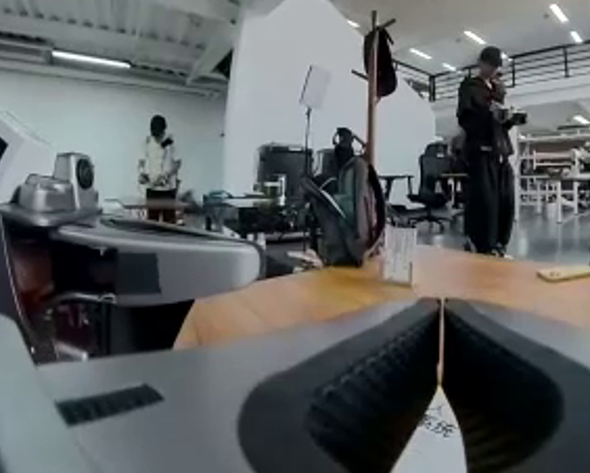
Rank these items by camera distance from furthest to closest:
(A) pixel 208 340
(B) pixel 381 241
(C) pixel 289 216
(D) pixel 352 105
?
(D) pixel 352 105 > (C) pixel 289 216 > (B) pixel 381 241 > (A) pixel 208 340

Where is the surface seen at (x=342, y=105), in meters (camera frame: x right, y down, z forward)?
(0.517, -1.638, 3.850)

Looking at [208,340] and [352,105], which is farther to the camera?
[352,105]

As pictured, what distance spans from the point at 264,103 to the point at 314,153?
0.801 metres

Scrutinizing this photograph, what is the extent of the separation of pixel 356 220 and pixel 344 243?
3.67 inches

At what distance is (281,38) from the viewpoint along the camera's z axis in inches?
128.56

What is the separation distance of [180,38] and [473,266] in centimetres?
502.6

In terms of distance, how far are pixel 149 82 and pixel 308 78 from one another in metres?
3.298

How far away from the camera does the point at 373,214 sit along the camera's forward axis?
3.691ft

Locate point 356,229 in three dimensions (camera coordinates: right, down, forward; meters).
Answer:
(0.203, -0.021, 1.093)

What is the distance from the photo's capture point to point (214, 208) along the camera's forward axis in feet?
8.364

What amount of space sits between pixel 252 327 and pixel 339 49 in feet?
13.255

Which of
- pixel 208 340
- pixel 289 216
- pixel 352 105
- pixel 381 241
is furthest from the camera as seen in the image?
pixel 352 105

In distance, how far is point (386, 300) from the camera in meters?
0.700

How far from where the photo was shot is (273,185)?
8.041 ft

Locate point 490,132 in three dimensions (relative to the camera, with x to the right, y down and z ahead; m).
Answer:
(1.244, -0.649, 1.719)

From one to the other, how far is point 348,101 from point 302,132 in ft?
2.725

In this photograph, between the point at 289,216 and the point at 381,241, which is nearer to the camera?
the point at 381,241

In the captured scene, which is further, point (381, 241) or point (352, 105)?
point (352, 105)

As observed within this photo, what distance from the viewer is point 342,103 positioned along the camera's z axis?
3847 millimetres

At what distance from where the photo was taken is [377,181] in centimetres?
111.7

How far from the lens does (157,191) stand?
385.9 centimetres

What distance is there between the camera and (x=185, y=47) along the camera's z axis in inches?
179.76
